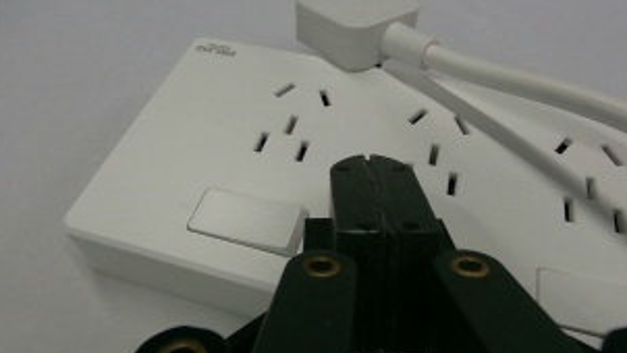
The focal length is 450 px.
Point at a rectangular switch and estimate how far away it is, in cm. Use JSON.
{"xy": [239, 221], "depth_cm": 11.7}
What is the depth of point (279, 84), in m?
0.149
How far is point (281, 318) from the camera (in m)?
0.061
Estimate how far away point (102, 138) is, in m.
0.167
